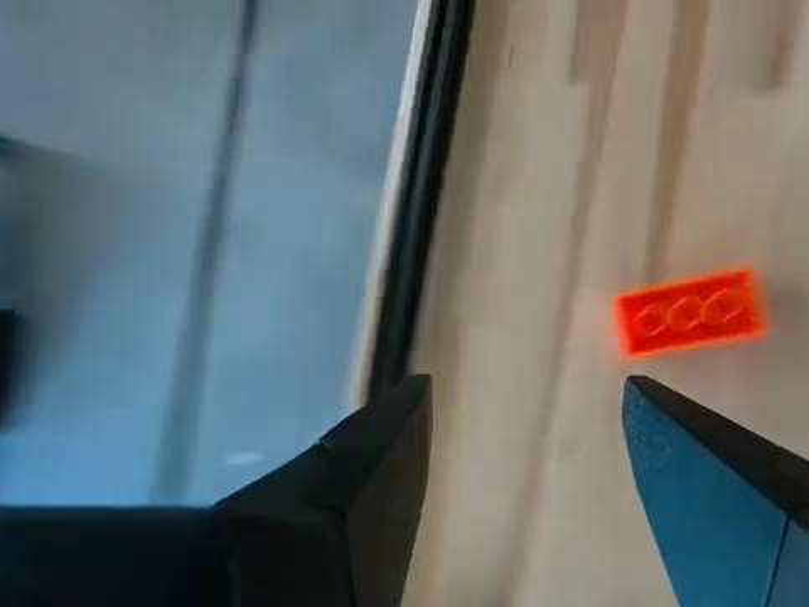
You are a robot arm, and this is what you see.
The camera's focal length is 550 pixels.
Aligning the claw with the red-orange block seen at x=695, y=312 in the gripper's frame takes 8.7 centimetres right and 3.4 centimetres down.
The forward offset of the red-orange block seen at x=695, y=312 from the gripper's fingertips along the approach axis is 14.4 centimetres.
